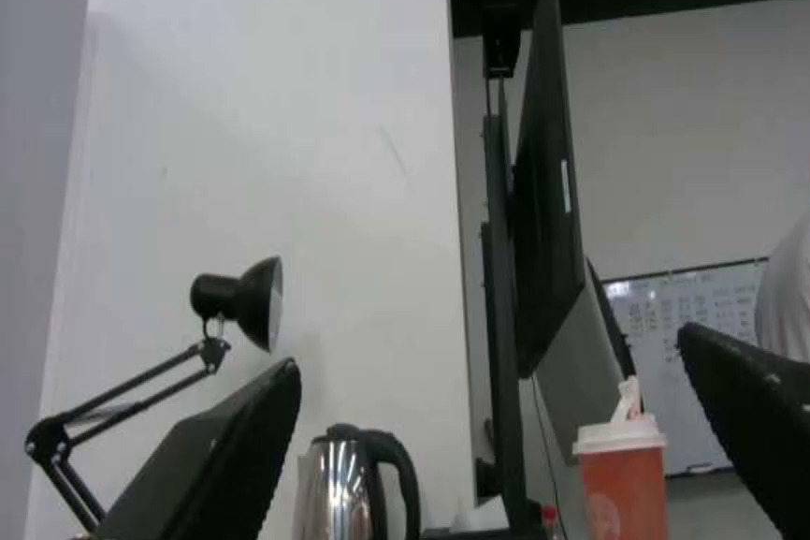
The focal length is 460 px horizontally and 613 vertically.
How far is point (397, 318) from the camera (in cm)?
90.6
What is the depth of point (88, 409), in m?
0.672
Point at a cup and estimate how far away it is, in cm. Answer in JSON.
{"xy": [618, 453], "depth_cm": 42.1}
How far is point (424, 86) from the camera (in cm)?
98.6
